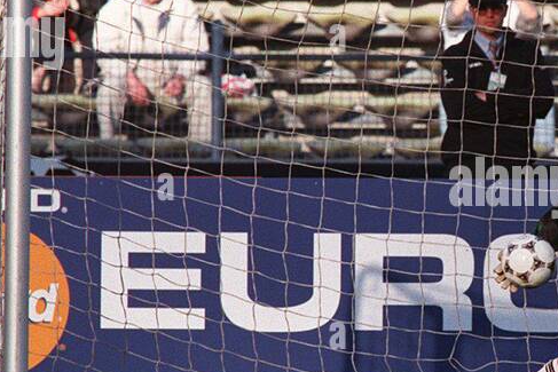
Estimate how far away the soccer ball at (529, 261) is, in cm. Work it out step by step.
Edge pixels: (494, 267), (555, 267)
True size ≈ 29.0 cm
Size in the image = 555 - 494 = 61 px
Focal length ≈ 2100 px
Distance from the camera = focal length × true size / size in the image = 2100 × 29.0 / 61 = 998.4 cm
